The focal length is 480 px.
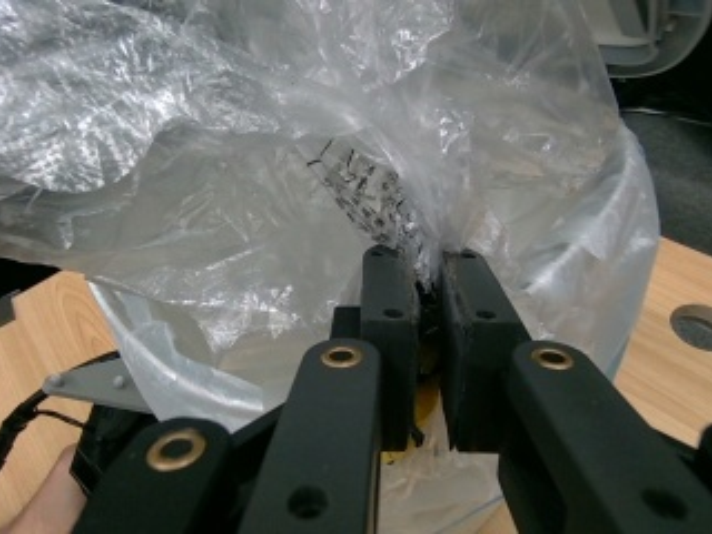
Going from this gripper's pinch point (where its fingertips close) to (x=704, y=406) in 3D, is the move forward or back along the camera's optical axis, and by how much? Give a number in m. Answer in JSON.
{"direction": "forward", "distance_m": 0.228}

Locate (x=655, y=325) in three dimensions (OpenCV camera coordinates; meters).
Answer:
(0.252, 0.050, 0.392)

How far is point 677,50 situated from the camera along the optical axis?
0.15 metres

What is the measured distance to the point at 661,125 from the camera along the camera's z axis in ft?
5.40

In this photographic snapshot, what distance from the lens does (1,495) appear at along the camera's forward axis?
0.39 metres

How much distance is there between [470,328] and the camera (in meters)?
0.08

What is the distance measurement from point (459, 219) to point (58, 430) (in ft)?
1.44

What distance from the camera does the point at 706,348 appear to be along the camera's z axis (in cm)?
37.2

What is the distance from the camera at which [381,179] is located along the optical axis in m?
0.11

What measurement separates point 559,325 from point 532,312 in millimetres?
23

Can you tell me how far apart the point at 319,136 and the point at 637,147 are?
13.0 centimetres

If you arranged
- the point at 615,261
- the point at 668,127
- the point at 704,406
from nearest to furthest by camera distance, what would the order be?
1. the point at 615,261
2. the point at 704,406
3. the point at 668,127

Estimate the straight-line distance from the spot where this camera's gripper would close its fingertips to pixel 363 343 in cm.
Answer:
3.9

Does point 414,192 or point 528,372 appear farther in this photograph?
point 414,192

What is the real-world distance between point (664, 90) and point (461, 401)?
209.4 centimetres

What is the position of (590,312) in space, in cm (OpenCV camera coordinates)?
(7.8, 1.5, 15.7)

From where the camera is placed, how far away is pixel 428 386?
0.328ft

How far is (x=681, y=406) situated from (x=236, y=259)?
36.0cm

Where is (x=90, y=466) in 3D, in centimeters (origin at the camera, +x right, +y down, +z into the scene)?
(-15.0, 11.3, 27.8)

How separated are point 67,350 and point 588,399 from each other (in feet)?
1.73

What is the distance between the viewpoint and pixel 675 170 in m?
1.48

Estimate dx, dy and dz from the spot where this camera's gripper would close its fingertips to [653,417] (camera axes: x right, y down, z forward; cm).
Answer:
(20.3, 10.1, 22.9)

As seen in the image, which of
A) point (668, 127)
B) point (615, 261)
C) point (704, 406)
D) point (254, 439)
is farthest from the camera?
point (668, 127)

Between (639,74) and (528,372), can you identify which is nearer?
(528,372)

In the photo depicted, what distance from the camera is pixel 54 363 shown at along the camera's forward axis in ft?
1.55

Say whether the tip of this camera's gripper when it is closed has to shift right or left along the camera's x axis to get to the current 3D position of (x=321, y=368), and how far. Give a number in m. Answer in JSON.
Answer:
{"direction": "left", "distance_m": 0.019}
